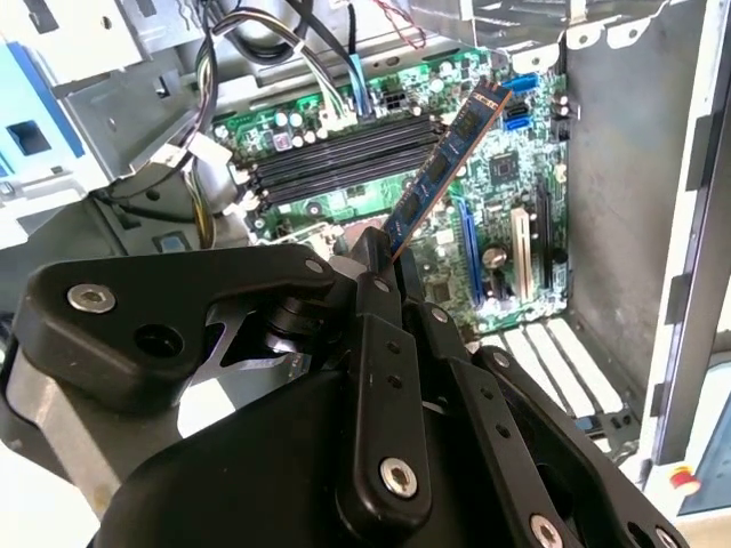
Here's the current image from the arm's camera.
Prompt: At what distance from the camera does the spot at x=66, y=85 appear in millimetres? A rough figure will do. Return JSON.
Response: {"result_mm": 164}

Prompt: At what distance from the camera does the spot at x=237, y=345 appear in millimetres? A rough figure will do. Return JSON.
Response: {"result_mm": 104}

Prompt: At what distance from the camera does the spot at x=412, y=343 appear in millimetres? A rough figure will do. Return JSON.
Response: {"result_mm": 97}

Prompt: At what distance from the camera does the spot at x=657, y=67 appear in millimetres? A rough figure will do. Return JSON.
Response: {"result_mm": 223}

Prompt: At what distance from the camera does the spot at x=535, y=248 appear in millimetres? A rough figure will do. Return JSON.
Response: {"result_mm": 377}

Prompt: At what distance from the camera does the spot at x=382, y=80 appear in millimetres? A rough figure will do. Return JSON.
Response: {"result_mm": 300}

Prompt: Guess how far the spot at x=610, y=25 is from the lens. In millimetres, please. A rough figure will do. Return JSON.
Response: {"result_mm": 165}

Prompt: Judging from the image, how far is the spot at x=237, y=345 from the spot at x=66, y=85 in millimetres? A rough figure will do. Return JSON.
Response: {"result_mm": 132}

